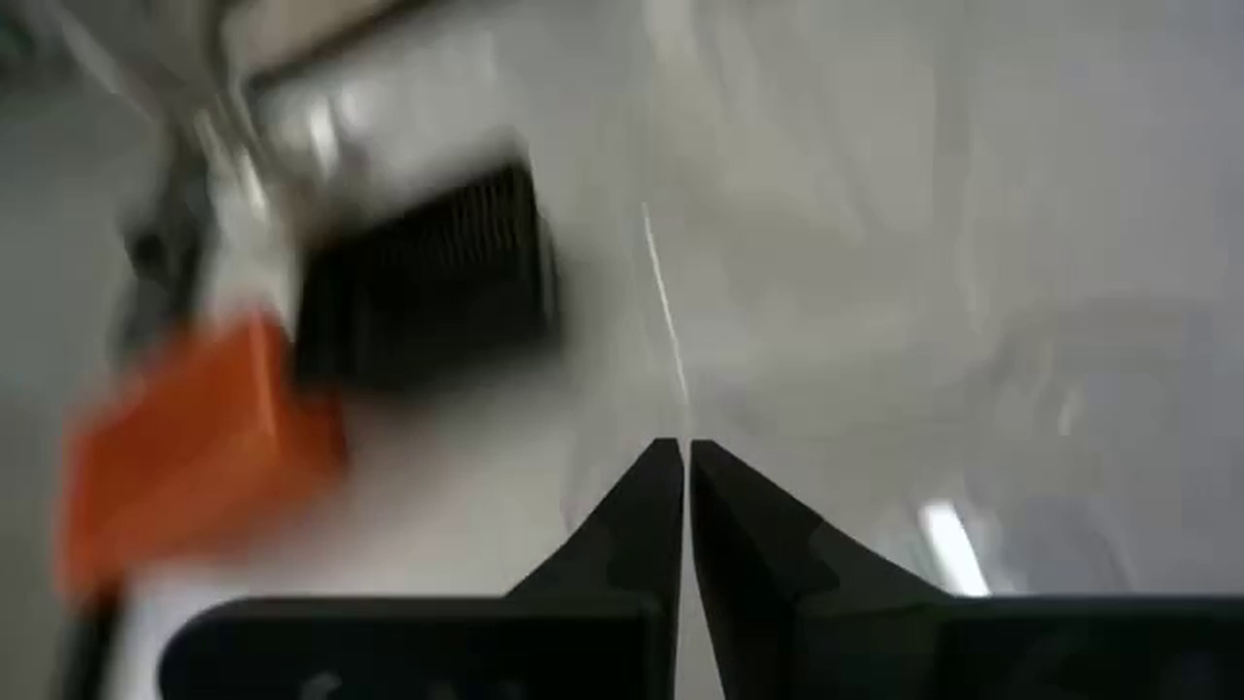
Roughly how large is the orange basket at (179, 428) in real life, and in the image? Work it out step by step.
True size: about 15.0 cm
Opposite edges: (61, 524), (292, 392)
Size in the image = sqrt((292 - 61)^2 + (524 - 392)^2) = 266 px
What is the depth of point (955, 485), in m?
0.25
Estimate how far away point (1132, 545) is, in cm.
22.3
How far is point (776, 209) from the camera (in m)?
0.32
